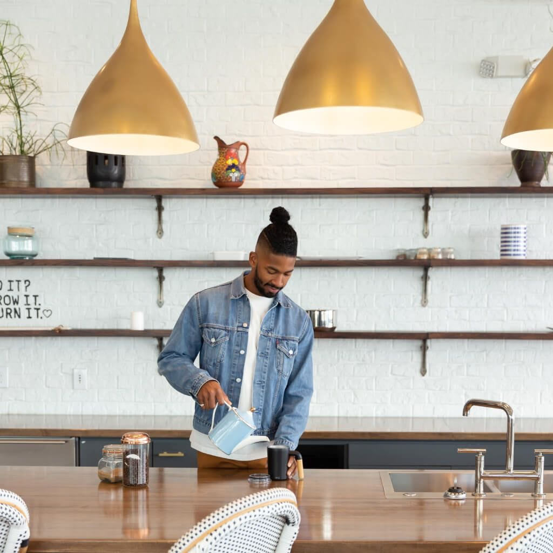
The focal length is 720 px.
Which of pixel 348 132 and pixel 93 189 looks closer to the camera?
pixel 348 132

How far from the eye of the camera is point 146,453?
2100 mm

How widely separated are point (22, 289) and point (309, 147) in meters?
1.81

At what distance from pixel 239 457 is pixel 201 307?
0.53 metres

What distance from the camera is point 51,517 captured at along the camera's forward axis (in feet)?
5.92

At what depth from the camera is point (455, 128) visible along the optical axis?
13.3 ft

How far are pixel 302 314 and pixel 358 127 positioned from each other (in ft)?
2.35

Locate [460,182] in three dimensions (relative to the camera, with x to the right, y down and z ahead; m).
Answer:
(1.03, -0.53, 4.04)

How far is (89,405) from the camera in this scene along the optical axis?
13.3 feet

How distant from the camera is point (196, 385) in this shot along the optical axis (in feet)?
7.34

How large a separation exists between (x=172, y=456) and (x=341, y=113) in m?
2.01

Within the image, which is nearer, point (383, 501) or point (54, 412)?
point (383, 501)

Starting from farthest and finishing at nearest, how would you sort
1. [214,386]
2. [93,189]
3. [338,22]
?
[93,189] → [214,386] → [338,22]

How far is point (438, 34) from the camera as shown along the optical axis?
4.06m

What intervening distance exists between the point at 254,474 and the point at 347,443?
1.41 meters

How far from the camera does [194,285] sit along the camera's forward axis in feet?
13.4

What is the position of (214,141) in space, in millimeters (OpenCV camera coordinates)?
(-353, -764, 4082)

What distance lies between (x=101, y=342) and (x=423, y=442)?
6.09ft

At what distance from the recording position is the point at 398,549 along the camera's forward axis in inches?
65.4

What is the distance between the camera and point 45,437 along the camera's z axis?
3523 millimetres

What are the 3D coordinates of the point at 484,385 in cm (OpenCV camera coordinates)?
(116, 61, 403)

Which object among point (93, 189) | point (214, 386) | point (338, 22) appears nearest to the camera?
point (338, 22)

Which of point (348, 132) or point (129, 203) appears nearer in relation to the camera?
point (348, 132)
